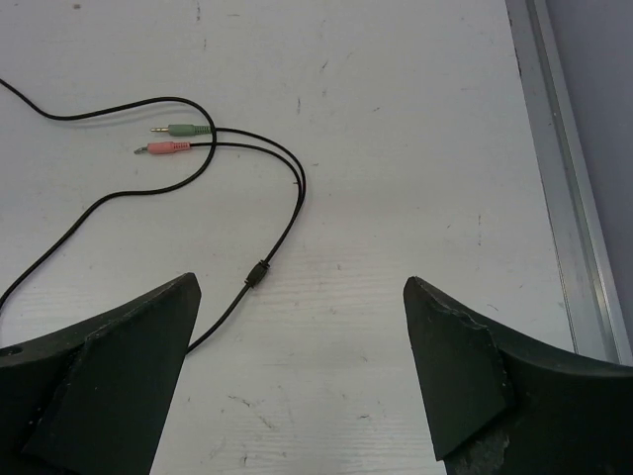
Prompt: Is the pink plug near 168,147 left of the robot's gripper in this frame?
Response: yes

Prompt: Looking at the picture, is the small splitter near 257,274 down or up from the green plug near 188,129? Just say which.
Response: down

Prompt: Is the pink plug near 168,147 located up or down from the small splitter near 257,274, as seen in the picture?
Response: up

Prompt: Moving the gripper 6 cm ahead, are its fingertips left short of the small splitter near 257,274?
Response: yes

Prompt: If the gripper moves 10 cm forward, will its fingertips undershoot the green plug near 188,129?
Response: yes

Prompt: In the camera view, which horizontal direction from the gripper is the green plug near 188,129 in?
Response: left

